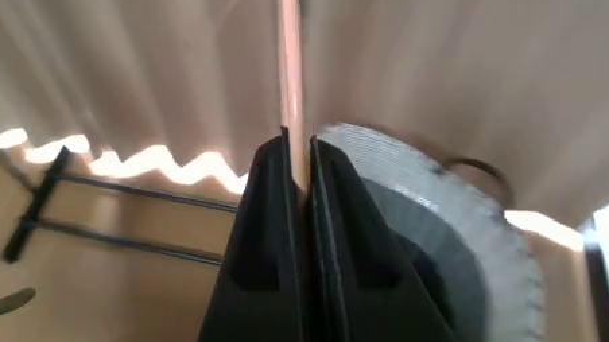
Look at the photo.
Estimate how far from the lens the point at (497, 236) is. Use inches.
30.4 in
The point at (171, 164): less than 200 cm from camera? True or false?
true
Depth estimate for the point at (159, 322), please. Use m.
1.038 m
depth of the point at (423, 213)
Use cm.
89.7 cm
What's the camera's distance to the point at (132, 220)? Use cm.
115.4 cm
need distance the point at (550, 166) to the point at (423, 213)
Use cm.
40.8 cm
